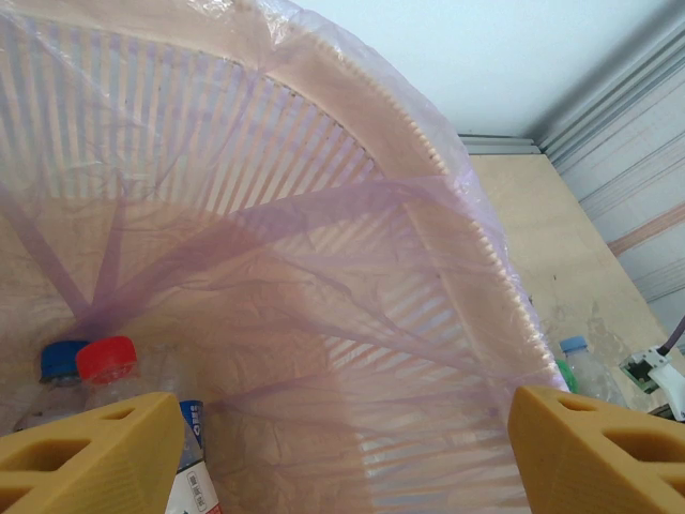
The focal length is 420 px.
In a right-to-left scan of the image, is the blue cap at (x=59, y=359) met after or before the midpoint?
Answer:
after
To move the blue cap at (x=59, y=359) toward the middle of the image, do I slide it right or left?
Answer:
right
